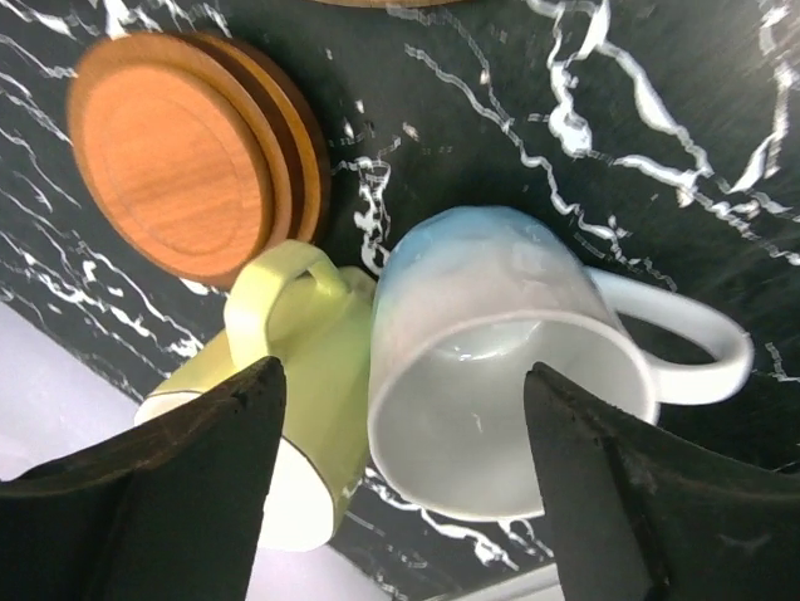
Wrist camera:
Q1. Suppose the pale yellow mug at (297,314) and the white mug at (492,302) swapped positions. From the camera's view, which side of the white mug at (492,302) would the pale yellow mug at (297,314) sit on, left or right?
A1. right

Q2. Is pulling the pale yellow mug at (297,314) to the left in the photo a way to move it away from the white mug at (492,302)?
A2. yes

